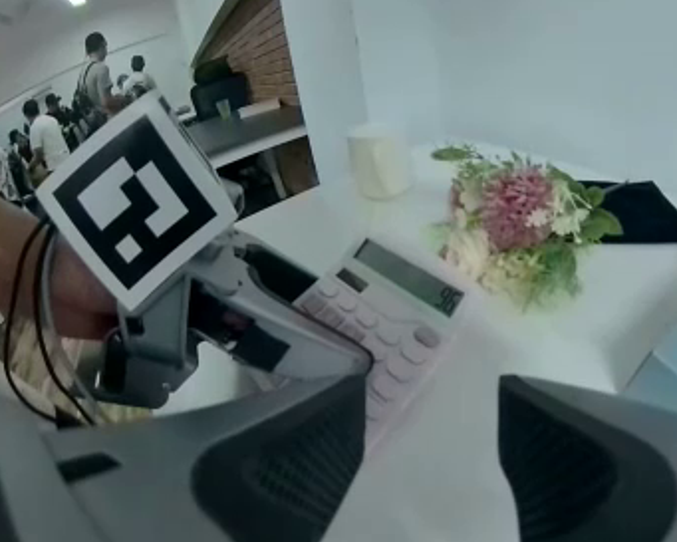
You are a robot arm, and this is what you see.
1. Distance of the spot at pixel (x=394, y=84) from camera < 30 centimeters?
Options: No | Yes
No
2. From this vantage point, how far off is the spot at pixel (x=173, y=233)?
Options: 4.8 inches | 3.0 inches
4.8 inches
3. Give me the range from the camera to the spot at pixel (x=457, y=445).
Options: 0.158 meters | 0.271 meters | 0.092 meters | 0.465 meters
0.158 meters
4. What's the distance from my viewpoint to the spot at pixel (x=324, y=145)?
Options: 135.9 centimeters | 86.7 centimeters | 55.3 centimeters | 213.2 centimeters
86.7 centimeters
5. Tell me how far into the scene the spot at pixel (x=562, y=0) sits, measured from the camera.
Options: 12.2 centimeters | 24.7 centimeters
24.7 centimeters
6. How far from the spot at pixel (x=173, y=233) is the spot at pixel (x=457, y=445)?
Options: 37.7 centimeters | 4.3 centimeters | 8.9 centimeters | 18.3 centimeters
18.3 centimeters
